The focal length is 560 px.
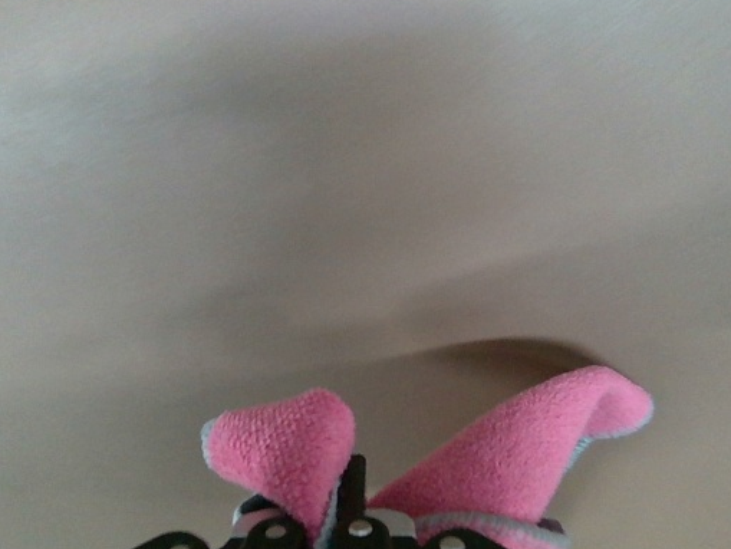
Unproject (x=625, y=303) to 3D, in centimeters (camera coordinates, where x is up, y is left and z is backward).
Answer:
(-1.1, -9.9, -21.0)

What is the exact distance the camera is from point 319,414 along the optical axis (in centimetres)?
14.1

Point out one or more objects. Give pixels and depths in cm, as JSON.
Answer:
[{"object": "cloth", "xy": [510, 456], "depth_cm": 15.7}]

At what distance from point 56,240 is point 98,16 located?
3.68 inches

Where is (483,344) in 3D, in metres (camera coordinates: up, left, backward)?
(-0.028, -0.048, -0.225)

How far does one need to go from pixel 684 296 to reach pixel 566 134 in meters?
0.077

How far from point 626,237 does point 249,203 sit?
0.141 m

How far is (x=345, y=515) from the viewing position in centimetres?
12.5

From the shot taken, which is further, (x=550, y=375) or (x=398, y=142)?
(x=550, y=375)

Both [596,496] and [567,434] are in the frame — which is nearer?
[567,434]

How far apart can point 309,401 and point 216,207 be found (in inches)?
4.08

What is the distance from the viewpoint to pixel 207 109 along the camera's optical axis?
0.202 m

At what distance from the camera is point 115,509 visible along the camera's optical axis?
0.299 metres

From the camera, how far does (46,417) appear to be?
27.8 cm

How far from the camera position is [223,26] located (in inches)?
7.46

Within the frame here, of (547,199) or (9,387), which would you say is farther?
(9,387)

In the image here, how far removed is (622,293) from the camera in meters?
0.208

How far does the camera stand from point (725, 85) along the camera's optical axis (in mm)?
175
